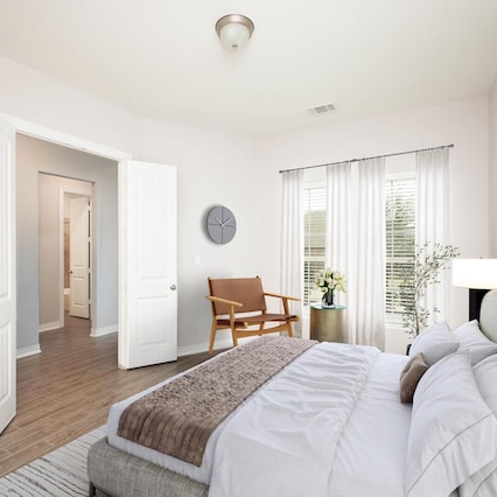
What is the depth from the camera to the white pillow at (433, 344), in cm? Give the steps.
Opposite edges: (408, 356), (451, 331)
Actual span parallel to the image plane ≈ 28.1 cm
Apparent span = √((451 − 408)² + (356 − 331)²) = 50 px
Focal length ≈ 350 px
Distance from the camera = focal length × actual span / apparent span = 350 × 28.1 / 50 = 196.7 cm
